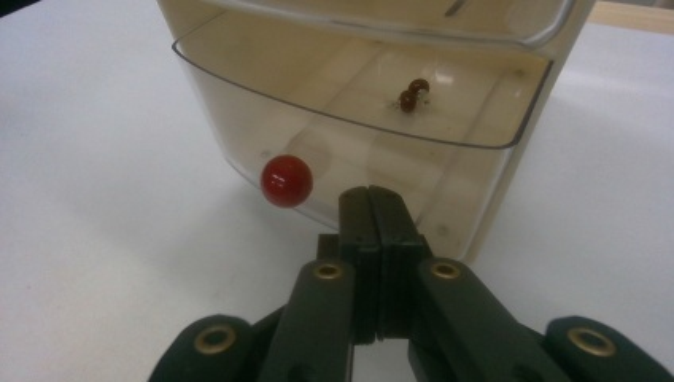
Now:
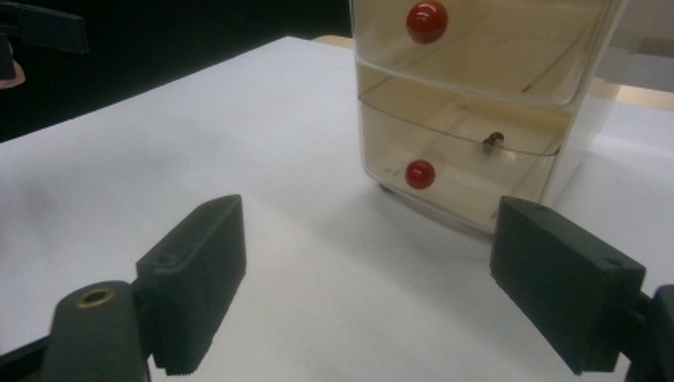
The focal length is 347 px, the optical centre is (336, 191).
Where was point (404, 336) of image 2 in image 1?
out of view
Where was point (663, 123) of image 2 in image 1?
[616, 43]
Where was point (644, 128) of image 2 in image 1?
[596, 52]
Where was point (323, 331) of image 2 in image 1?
out of view
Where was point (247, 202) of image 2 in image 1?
[61, 228]
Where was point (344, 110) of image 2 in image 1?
hidden
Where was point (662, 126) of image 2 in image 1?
[615, 48]
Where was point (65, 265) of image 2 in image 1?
out of view
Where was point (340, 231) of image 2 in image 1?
[201, 260]
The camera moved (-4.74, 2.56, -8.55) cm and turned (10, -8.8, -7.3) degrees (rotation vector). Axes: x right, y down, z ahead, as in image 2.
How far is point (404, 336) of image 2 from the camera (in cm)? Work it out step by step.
In image 1: out of view, so can't triangulate
Depth by eye ≈ 18.6 cm
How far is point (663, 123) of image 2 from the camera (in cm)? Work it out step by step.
In image 1: (616, 43)
Lens distortion: small
With the camera's turn undone = (616, 43) rotated by (-10, 8.8, 7.3) degrees = (713, 136)
Parallax in x = 713 - 663 = 50 px
Pixels from centre = 713 - 336 = 377 px
Depth = (focal length · move right - pixels from centre · move ahead) / parallax = (347 · (-4.74) - 377 · (-8.55)) / 50 = (-1644.78 - (-3223.35)) / 50 = 1578.57 / 50 = 31.6 cm
